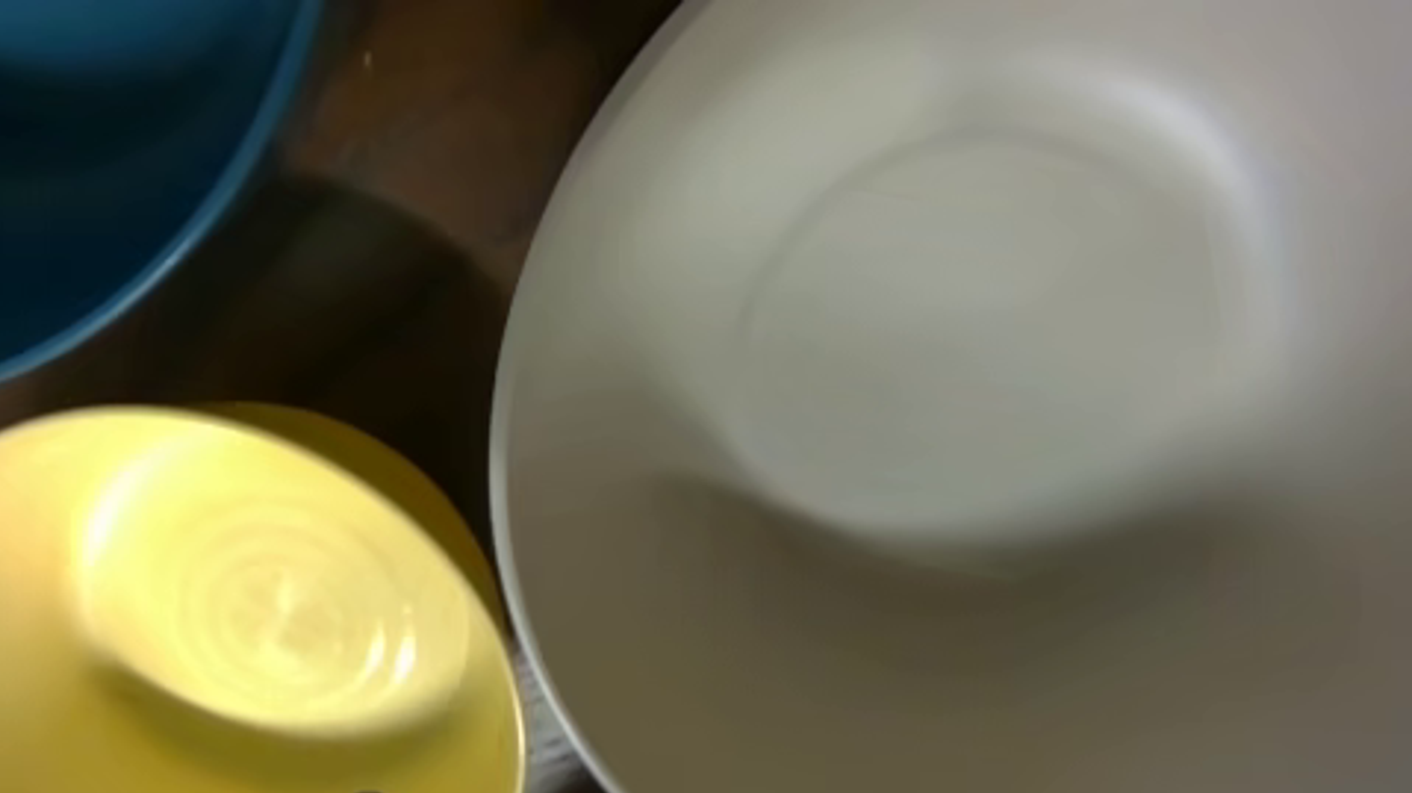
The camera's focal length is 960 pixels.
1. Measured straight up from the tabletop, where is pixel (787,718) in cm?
2.8 cm.
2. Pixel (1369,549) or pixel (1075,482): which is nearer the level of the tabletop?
Pixel (1075,482).
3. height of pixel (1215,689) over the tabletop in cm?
2.8 cm.
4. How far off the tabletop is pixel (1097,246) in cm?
0.0 cm.
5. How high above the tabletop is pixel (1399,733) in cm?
5.3 cm.
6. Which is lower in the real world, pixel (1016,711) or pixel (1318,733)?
Pixel (1016,711).
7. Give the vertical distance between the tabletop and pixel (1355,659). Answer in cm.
4.0 cm.
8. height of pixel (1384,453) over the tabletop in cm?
2.3 cm.
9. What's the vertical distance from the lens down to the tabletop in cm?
18.9 cm.
